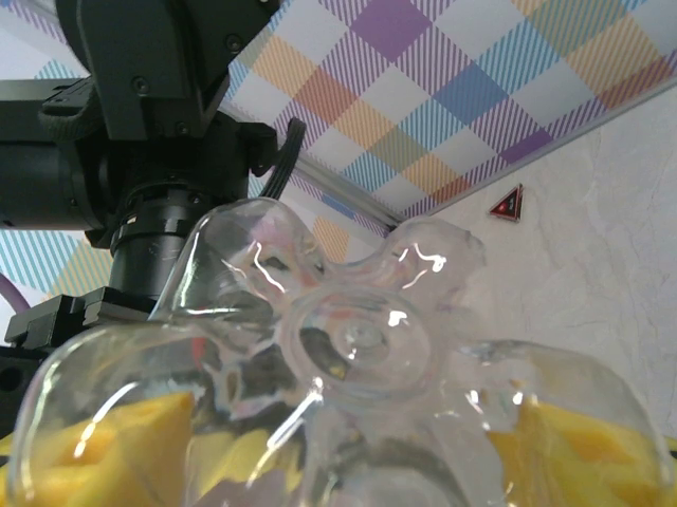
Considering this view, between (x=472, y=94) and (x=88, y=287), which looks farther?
(x=472, y=94)

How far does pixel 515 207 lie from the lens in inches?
25.09

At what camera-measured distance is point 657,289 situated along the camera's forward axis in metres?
0.421

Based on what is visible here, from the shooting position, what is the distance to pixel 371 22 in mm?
614

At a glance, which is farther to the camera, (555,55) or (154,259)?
(555,55)

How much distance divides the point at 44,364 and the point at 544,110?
2.461 feet

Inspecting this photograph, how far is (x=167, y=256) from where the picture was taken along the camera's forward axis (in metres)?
0.166

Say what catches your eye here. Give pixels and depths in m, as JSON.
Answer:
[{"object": "red triangle sticker", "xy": [510, 202], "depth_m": 0.650}]

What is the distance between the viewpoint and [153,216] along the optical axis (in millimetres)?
173

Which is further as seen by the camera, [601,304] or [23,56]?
[23,56]

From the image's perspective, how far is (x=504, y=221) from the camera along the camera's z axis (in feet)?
2.134

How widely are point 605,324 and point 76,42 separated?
0.516 metres

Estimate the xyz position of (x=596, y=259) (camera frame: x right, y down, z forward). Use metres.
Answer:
(0.316, 0.005, 0.493)

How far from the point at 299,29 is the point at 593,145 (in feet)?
1.529

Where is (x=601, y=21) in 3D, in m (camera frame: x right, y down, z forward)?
(0.357, -0.310, 0.546)

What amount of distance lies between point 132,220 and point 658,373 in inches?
18.25

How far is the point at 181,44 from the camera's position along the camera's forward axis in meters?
0.138

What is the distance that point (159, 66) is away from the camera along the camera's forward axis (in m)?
0.141
